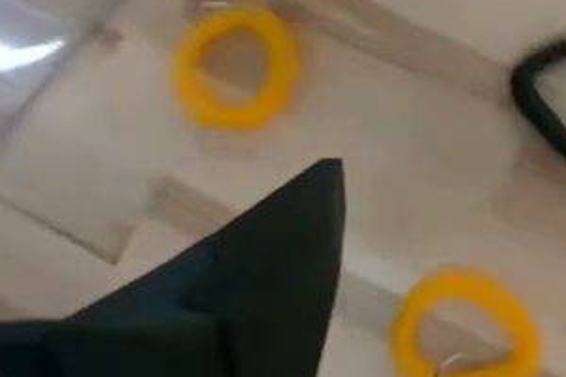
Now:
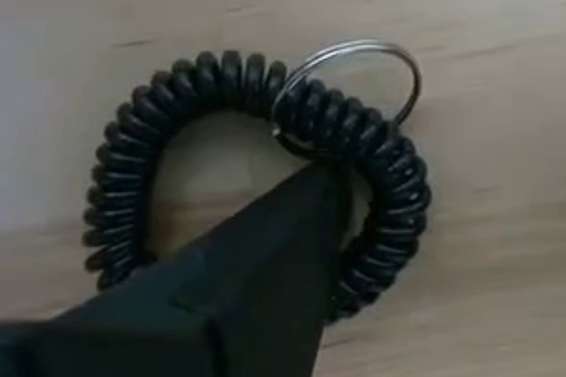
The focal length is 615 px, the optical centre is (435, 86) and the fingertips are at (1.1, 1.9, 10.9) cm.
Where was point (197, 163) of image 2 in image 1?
[558, 86]
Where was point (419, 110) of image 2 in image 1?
out of view
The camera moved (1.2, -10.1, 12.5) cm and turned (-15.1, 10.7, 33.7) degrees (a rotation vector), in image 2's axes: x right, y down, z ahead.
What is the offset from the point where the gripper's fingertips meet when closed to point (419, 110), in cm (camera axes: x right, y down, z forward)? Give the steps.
Match in image 1: out of view, so can't triangulate
Depth ~ 10.6 cm
Right of the camera = (x - centre x) * depth / focal length = (419 - 435) * 10.6 / 615 = -0.3 cm
Down from the camera = (y - centre y) * depth / focal length = (110 - 86) * 10.6 / 615 = 0.4 cm
Offset = (right, down, depth) - fingertips = (-0.3, 0.4, 10.6) - (1.1, 1.9, 10.9) = (-1.4, -1.5, -0.3) cm
Between the fingers? maybe
